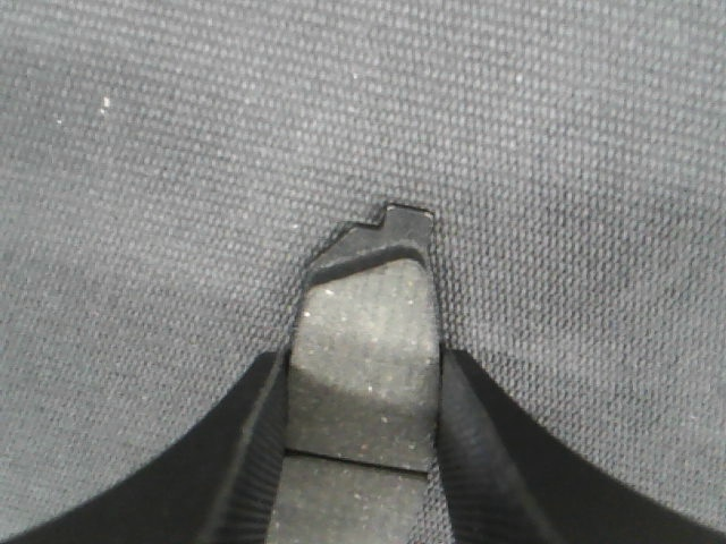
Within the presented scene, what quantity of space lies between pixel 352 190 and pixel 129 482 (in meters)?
0.08

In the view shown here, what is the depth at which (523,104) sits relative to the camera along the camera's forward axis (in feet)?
0.41

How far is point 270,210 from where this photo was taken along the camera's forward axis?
136 mm

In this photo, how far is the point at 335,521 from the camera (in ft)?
0.41

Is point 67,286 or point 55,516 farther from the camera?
point 55,516

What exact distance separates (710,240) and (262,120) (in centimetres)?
10.7

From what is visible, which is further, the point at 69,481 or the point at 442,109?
the point at 69,481

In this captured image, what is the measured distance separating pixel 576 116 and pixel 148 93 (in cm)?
9.7

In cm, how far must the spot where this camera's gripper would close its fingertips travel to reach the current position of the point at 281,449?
2.1

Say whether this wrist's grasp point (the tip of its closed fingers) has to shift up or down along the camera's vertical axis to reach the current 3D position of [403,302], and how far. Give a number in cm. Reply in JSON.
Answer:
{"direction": "up", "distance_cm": 2.0}

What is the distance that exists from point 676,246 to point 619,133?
3.1 cm

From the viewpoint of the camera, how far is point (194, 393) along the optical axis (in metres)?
0.15

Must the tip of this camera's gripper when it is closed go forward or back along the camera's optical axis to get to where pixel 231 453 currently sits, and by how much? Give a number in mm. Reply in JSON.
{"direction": "back", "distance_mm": 42}

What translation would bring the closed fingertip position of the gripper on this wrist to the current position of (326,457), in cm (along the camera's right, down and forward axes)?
(-0.8, 1.4, 0.2)

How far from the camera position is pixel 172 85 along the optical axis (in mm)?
129

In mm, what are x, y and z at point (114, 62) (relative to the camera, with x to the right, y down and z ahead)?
(-57, -43, 129)

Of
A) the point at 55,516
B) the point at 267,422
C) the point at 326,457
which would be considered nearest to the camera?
the point at 267,422

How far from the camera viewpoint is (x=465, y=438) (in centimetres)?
9.6

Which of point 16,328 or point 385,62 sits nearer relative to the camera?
point 385,62

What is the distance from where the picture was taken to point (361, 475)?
0.398 feet

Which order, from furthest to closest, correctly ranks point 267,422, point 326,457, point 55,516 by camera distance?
point 55,516 → point 326,457 → point 267,422

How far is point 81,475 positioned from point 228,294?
7.5 cm

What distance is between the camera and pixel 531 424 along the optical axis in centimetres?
8.7

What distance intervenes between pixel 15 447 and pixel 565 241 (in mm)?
162

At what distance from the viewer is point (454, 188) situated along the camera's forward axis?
13.1 cm

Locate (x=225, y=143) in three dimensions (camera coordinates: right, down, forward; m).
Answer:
(-0.032, -0.026, 0.132)

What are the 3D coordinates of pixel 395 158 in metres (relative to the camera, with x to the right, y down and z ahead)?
(0.008, -0.022, 0.130)
